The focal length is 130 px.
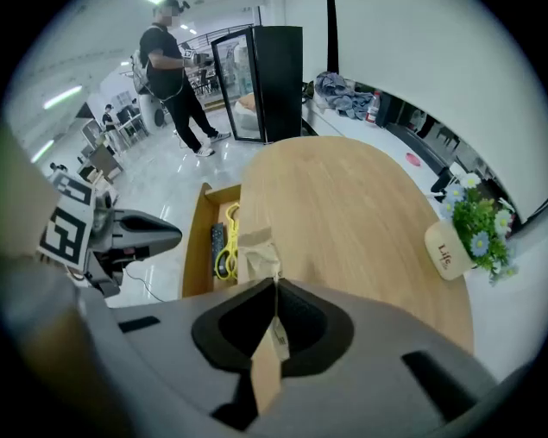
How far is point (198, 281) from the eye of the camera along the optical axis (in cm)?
27.1

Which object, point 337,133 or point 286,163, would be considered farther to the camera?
point 337,133

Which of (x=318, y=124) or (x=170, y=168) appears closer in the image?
(x=318, y=124)

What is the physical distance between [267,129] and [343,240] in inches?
50.60

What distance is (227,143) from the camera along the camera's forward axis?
1358 millimetres

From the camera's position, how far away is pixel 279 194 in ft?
0.902

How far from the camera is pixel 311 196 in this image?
26.5 centimetres

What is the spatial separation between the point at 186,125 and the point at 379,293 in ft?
5.735

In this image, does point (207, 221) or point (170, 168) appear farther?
point (170, 168)

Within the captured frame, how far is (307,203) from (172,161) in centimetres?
188.5

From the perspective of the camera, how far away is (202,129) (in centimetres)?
127.9

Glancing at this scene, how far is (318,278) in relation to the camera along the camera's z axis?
0.182 metres

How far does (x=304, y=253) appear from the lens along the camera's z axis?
20.5 cm

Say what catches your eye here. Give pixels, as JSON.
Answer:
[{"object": "black glass cabinet", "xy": [275, 80]}, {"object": "small brown paper packet", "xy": [257, 253]}, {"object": "person", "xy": [174, 68]}]

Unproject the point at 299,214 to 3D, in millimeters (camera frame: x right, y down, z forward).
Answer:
(50, -9, 245)

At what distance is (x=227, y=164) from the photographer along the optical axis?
1122 millimetres

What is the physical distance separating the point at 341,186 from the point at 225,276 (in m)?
0.350

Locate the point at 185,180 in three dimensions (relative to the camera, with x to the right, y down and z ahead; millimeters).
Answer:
(-846, -364, 1082)
